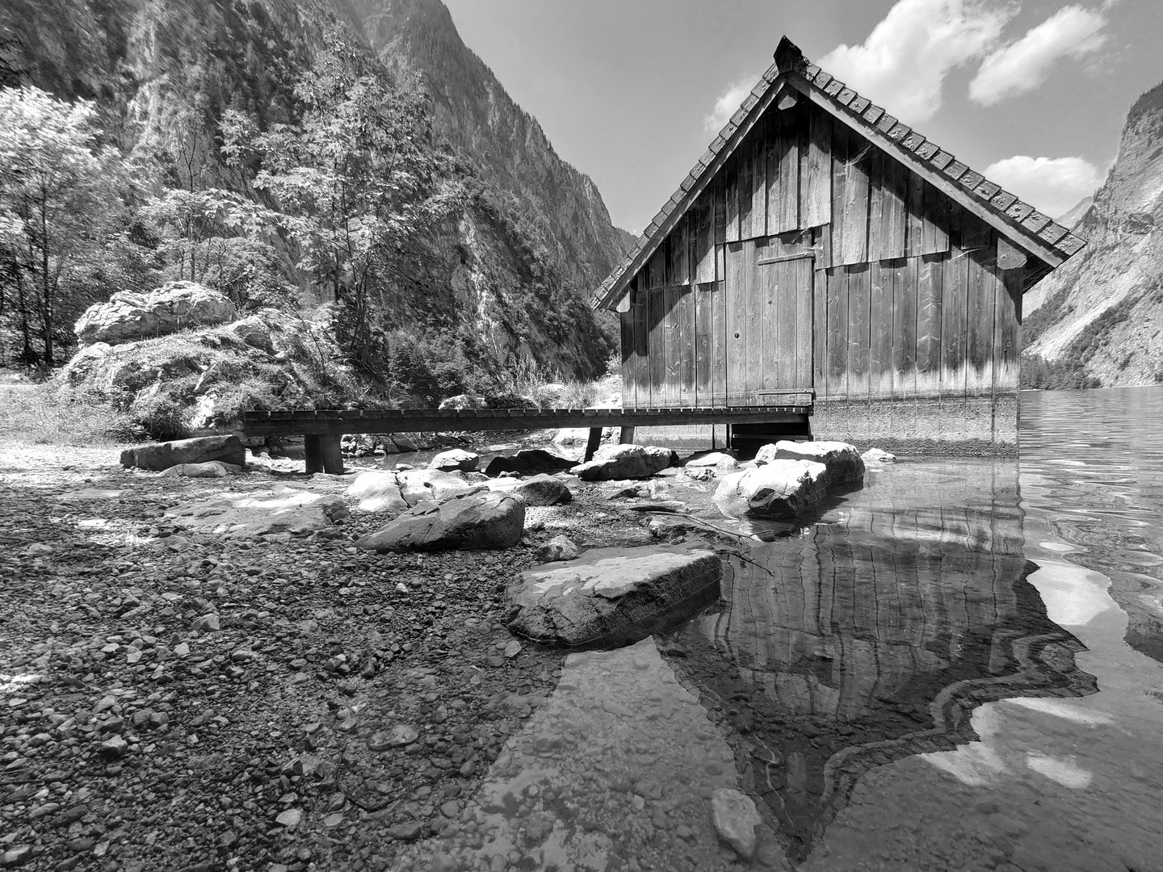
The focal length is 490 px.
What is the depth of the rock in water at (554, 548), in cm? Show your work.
Edges: (535, 553), (578, 548)
True size ≈ 29.1 cm
Apparent size = √((578 - 535)² + (553 - 548)²) = 43 px
Distance from the camera = focal length · true size / apparent size = 490 · 29.1 / 43 = 331.6 cm
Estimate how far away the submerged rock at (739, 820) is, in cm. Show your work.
Edges: (737, 790), (737, 854)
True size ≈ 17.1 cm
Apparent size = 854 - 790 = 64 px
Distance from the camera = focal length · true size / apparent size = 490 · 17.1 / 64 = 130.9 cm
